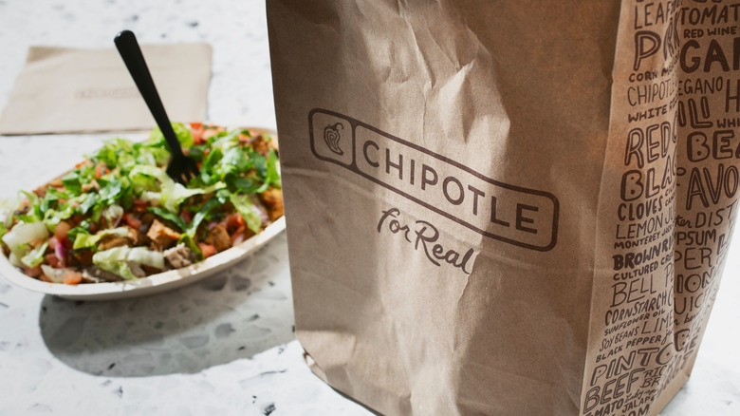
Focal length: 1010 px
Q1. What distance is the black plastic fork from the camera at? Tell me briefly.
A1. From where the picture was taken, the black plastic fork is about 72.1 cm away.

